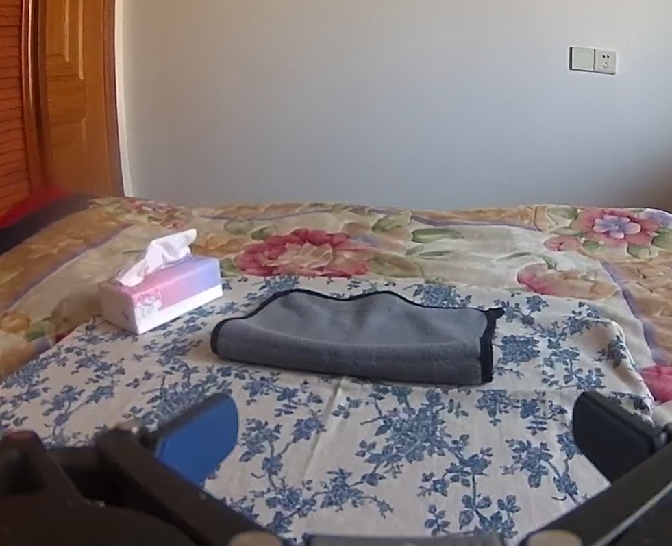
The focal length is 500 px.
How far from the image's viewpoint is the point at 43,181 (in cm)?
110.3

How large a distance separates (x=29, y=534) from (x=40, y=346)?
2.247ft

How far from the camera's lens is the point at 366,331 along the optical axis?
57.5 cm

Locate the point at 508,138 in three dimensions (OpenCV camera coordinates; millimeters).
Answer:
(608, -485, 1696)

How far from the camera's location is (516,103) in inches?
64.73

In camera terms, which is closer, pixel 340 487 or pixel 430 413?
pixel 340 487

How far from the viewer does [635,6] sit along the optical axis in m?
1.38

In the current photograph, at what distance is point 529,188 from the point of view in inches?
68.40

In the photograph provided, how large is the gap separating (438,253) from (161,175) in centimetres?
162.0

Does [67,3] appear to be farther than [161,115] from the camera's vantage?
No

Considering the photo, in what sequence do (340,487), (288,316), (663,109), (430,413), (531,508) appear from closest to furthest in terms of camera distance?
(531,508) → (340,487) → (430,413) → (288,316) → (663,109)

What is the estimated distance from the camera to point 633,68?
1464 mm

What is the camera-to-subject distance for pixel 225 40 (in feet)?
6.06

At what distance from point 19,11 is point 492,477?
1303 millimetres

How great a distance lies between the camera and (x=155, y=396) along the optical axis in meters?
0.47

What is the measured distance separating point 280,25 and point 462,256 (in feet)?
4.43

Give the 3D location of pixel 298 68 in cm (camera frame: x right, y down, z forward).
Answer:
(-15.9, -77.4, 181.8)

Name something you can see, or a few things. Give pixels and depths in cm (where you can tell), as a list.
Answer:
- towel (362, 338)
- tissue box (164, 293): 62.9 cm
